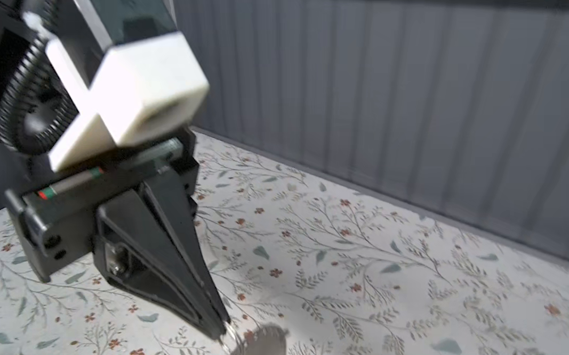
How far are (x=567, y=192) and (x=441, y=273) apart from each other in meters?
0.187

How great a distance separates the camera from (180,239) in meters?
0.173

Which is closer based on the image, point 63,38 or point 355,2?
point 63,38

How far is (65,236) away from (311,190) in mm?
521

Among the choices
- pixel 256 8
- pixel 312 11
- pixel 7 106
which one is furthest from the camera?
pixel 256 8

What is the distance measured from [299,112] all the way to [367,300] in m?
0.390

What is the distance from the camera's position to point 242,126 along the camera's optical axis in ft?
2.771

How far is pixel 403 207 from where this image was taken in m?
0.608

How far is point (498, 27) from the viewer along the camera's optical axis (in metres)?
0.484

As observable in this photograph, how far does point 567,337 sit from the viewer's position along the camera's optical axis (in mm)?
406

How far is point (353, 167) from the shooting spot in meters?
0.696

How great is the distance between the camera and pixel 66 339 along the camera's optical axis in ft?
1.298

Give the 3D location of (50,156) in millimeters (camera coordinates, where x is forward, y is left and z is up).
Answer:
(162, 111, 9)

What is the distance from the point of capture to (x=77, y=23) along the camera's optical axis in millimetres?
115

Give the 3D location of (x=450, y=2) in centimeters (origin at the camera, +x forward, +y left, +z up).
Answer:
(50.4, -20.6, 20.4)

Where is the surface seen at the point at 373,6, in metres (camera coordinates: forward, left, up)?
(0.565, -0.124, 0.228)

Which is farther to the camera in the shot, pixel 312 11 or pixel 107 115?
pixel 312 11

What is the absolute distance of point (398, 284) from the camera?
0.470m

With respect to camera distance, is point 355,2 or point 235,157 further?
point 235,157

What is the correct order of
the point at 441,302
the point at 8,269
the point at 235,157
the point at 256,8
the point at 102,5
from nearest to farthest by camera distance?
the point at 102,5, the point at 441,302, the point at 8,269, the point at 256,8, the point at 235,157

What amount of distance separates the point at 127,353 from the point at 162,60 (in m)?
0.372

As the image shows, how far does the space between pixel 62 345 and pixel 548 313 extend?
0.574 meters

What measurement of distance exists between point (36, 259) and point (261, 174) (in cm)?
55.2
